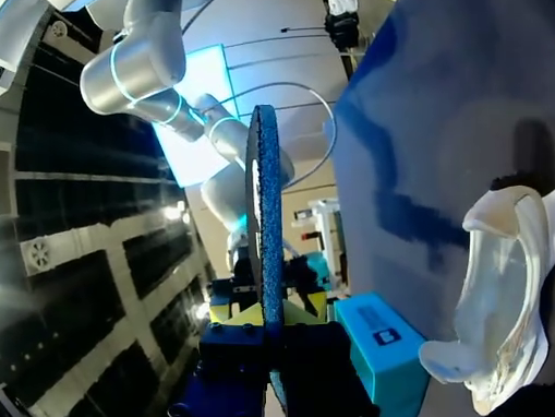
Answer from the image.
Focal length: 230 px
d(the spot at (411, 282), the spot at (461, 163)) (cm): 30
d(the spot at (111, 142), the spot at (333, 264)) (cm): 491
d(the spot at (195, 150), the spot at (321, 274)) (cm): 141
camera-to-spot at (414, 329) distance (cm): 41
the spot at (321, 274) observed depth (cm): 182
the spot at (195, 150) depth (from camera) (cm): 166
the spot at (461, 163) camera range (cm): 24
